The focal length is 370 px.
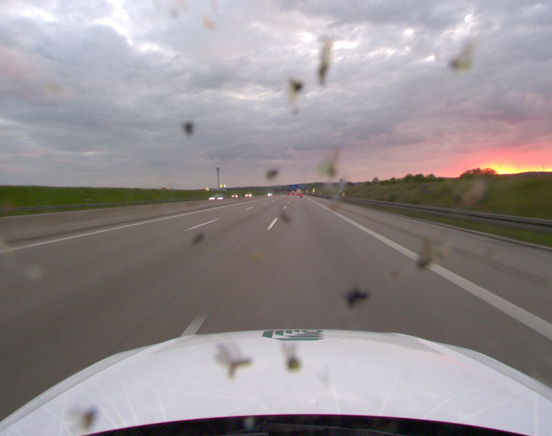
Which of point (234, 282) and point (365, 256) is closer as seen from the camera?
point (234, 282)

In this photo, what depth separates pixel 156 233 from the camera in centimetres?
1443

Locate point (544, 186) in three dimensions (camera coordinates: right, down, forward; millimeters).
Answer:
(11011, -1274, 14832)

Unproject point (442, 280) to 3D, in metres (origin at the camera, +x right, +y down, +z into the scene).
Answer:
(2.71, 0.99, 6.05)

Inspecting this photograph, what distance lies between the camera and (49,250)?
1060 cm

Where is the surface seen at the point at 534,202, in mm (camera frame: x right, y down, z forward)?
(9769, -606, 13694)

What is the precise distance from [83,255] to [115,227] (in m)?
8.26

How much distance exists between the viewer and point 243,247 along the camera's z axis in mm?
10190

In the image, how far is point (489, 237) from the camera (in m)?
11.0

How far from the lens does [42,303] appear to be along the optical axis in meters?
5.44

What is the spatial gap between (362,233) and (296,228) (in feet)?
10.4

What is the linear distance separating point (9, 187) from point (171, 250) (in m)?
46.8

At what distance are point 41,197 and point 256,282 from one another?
172ft

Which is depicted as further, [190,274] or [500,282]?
[190,274]

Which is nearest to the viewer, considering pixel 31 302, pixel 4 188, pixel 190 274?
pixel 31 302

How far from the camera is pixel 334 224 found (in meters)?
16.6

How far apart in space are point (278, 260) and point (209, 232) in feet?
21.9

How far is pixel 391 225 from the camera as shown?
1559 centimetres

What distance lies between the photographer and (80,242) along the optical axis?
12.4 metres

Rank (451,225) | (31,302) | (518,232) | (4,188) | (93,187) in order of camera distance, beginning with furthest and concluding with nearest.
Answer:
(93,187) → (4,188) → (451,225) → (518,232) → (31,302)

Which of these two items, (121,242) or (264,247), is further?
(121,242)

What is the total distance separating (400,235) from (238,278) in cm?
717

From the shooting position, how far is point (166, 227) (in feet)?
55.5
